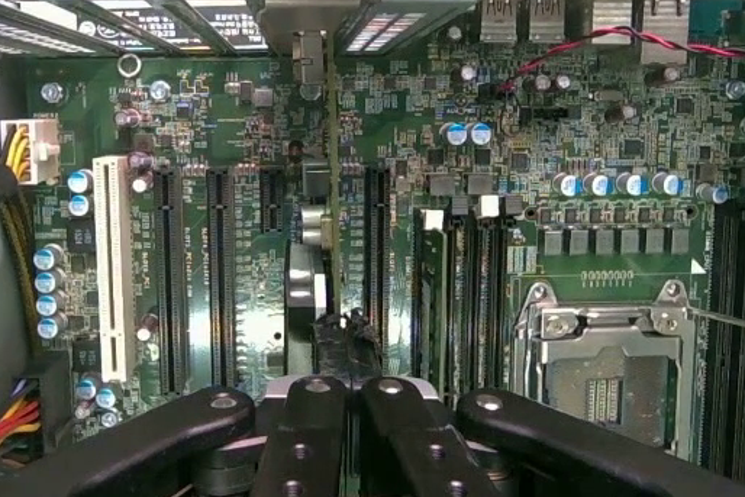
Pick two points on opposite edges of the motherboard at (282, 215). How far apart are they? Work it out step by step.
True span ≈ 27.5 cm
Edge pixels: (36, 206), (718, 232)
Apparent span = sqrt((718 - 36)^2 + (232 - 206)^2) = 682 px
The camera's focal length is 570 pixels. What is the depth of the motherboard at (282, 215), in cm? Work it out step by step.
Depth = focal length * true span / apparent span = 570 * 27.5 / 682 = 23.0 cm
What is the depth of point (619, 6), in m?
0.195
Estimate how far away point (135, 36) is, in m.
0.179
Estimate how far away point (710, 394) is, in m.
0.237
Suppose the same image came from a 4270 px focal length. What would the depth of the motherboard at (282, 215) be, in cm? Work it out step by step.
Depth = focal length * true span / apparent span = 4270 * 27.5 / 682 = 172.2 cm
